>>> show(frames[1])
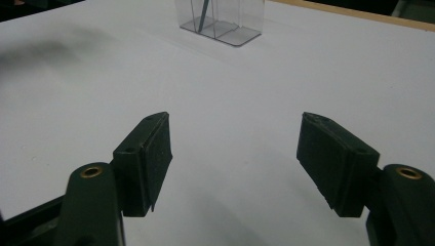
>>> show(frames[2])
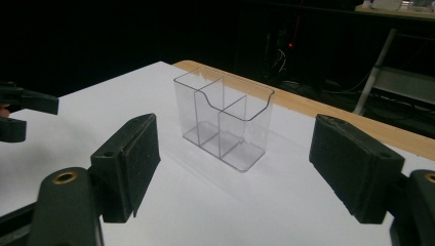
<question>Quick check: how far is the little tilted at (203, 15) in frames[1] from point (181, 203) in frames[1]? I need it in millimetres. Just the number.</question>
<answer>257</answer>
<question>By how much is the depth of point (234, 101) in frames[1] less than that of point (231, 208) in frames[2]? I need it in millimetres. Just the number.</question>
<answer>37</answer>
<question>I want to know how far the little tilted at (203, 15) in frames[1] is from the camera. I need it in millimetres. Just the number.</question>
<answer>307</answer>
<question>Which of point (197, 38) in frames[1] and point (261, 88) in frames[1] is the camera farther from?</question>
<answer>point (197, 38) in frames[1]</answer>
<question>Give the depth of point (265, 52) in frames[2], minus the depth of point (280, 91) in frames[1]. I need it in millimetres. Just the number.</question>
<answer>1440</answer>
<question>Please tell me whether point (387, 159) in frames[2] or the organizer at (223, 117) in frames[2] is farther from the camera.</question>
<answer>organizer at (223, 117) in frames[2]</answer>
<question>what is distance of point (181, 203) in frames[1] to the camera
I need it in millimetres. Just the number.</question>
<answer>151</answer>
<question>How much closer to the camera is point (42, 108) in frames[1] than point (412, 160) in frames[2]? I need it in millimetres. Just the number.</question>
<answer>78</answer>
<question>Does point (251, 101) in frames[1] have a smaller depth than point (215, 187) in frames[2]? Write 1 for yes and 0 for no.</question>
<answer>1</answer>
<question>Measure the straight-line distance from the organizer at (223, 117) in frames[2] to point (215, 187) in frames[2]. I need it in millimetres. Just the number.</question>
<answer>91</answer>
